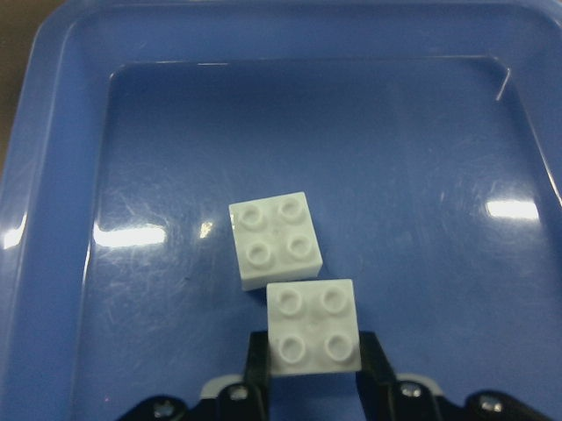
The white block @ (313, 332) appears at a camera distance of 15 centimeters.
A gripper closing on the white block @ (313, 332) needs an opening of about 3 centimeters.
